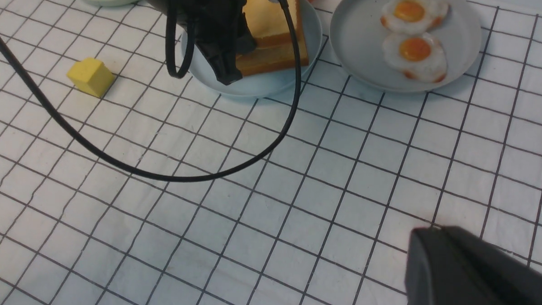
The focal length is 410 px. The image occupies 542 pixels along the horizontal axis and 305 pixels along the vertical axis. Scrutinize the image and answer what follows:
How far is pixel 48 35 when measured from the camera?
2.005 ft

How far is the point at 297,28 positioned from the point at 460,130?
229 mm

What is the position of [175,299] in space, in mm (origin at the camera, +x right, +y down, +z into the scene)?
(-99, 152, 424)

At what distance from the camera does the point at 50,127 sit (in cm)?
53.6

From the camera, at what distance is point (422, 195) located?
1.457 feet

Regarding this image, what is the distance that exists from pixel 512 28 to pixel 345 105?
0.244 meters

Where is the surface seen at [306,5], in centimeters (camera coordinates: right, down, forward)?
(4.7, -19.9, 55.9)

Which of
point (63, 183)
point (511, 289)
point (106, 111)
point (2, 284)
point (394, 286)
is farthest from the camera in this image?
point (106, 111)

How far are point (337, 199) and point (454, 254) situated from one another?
0.361 m

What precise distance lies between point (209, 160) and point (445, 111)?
28.7 cm

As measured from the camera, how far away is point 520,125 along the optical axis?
1.538ft

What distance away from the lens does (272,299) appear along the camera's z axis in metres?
0.414

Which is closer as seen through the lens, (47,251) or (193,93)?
(47,251)

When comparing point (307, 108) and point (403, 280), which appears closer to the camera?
point (403, 280)

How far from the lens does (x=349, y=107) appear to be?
50.3 cm

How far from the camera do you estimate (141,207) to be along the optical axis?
18.64 inches

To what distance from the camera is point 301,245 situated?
0.434 meters

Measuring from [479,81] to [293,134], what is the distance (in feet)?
0.771

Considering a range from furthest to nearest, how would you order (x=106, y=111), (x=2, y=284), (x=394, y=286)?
(x=106, y=111)
(x=2, y=284)
(x=394, y=286)

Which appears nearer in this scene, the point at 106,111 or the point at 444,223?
the point at 444,223

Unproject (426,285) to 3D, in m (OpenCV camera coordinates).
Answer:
(0.033, 0.029, 0.087)

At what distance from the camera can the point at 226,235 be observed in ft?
1.472

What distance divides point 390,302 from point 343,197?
11.7 cm
